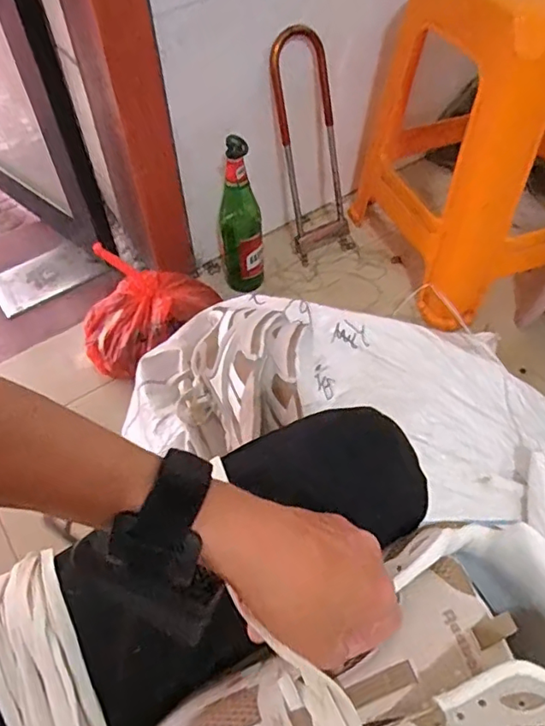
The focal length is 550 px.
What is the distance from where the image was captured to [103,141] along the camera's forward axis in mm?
1027

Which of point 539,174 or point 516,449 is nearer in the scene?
point 516,449

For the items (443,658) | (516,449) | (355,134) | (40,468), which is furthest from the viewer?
(355,134)

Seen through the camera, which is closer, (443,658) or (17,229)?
(443,658)

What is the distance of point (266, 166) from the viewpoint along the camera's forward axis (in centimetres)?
100.4

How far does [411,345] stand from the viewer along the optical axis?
31.17 inches

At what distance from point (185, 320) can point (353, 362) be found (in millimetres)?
258

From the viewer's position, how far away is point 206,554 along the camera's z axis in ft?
0.722

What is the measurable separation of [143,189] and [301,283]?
1.156 feet

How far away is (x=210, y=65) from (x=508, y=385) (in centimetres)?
66.2

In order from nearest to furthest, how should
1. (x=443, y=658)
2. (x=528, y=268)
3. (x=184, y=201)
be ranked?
(x=443, y=658)
(x=528, y=268)
(x=184, y=201)

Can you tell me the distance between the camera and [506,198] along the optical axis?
813 mm

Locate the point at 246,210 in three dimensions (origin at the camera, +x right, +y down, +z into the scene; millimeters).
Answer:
(-42, -248, 889)

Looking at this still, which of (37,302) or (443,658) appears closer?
(443,658)

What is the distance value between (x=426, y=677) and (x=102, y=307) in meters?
0.711

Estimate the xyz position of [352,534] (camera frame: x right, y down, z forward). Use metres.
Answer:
(0.039, 0.083, 0.274)

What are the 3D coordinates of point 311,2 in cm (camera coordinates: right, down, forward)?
(6.3, -59.4, 89.9)

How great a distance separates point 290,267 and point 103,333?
36.3 centimetres

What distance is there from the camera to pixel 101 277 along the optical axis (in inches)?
38.34

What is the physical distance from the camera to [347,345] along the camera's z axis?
2.590 feet

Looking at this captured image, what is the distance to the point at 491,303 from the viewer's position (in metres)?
0.989

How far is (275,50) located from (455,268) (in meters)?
0.445

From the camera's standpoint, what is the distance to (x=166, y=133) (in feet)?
3.044
